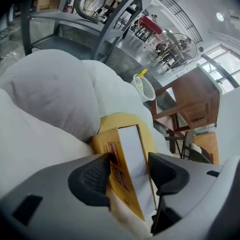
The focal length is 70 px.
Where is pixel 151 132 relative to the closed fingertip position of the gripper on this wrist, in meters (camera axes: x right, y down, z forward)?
(0.203, 0.044, 0.372)

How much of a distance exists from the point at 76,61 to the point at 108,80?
0.165m

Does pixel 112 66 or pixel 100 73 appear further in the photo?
pixel 112 66

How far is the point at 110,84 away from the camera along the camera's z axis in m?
0.311

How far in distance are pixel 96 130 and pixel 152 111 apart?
0.684 metres

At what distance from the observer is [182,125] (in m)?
0.966

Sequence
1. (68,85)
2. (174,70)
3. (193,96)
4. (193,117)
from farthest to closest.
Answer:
(174,70), (193,117), (193,96), (68,85)

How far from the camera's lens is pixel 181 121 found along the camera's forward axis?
3.322 ft

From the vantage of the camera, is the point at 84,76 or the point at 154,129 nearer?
the point at 84,76

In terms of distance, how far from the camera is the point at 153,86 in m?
0.757

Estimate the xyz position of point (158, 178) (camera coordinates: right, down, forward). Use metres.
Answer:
(0.041, 0.067, 0.060)

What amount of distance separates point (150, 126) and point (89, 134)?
443mm

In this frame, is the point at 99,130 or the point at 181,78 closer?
the point at 99,130

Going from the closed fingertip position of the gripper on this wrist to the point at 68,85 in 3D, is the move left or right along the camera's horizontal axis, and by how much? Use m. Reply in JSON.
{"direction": "left", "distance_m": 0.132}

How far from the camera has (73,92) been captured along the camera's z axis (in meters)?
0.143

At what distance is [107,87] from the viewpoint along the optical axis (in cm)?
30.1

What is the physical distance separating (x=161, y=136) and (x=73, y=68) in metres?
0.666

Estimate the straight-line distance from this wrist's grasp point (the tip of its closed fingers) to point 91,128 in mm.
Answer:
179

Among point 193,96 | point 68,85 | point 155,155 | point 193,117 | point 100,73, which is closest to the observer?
point 155,155

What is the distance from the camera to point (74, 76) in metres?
0.143

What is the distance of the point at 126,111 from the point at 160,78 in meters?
0.841

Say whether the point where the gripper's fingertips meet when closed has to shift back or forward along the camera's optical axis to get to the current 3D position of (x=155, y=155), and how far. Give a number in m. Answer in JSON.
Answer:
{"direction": "back", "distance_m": 0.034}

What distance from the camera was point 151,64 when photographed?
0.852m

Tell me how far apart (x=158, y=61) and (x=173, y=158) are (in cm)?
224.2

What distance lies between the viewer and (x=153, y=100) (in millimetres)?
807

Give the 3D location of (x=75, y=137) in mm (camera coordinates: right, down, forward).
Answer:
(-108, 42, 157)

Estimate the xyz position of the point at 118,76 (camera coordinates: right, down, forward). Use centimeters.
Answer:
(-1.1, -24.5, 36.5)
